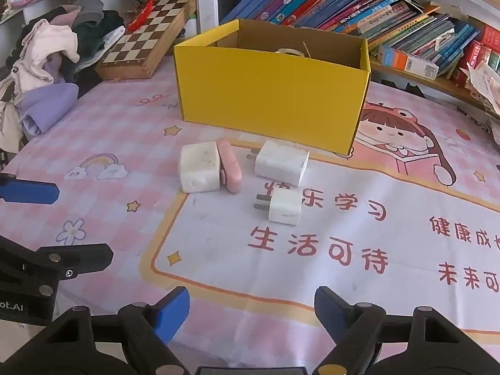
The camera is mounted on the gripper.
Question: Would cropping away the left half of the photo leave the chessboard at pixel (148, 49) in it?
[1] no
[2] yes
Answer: [1] no

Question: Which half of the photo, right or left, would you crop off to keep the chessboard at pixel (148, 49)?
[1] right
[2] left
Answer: [1] right

